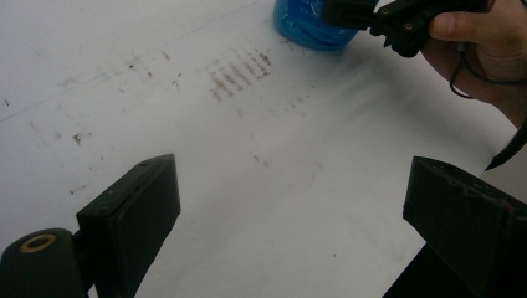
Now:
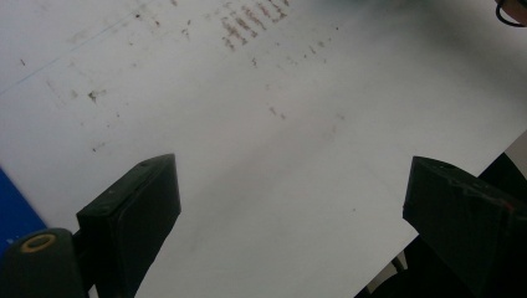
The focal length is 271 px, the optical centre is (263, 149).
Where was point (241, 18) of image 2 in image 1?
[229, 73]
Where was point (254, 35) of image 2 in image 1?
[239, 89]
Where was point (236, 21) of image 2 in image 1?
[224, 76]
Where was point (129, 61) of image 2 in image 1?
[119, 106]
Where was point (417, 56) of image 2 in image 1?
[382, 113]
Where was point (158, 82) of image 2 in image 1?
[146, 127]
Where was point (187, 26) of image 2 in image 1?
[177, 78]
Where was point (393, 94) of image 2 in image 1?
[364, 146]
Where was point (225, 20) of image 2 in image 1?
[214, 74]
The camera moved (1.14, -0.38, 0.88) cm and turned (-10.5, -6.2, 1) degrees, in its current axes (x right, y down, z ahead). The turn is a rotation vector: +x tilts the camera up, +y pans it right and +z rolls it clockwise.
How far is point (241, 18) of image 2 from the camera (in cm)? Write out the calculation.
Same point in image 1: (229, 73)
Lens distortion: small
Without the rotation = (229, 73) rotated by (10.5, 6.2, -1) degrees = (255, 17)
Disparity in x = 255 - 241 = 14 px
Pixels from centre = 255 - 263 = -8 px
Depth = (focal length * move right - pixels from centre * move ahead) / disparity = (271 * 1.14 - (-8) * 0.88) / 14 = (308.94 - (-7.04)) / 14 = 315.98 / 14 = 22.6 cm
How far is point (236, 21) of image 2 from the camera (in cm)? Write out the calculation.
Same point in image 1: (224, 76)
Lens distortion: small
Without the rotation = (224, 76) rotated by (10.5, 6.2, -1) degrees = (250, 21)
Disparity in x = 250 - 236 = 14 px
Pixels from centre = 250 - 263 = -13 px
Depth = (focal length * move right - pixels from centre * move ahead) / disparity = (271 * 1.14 - (-13) * 0.88) / 14 = (308.94 - (-11.44)) / 14 = 320.38 / 14 = 22.9 cm
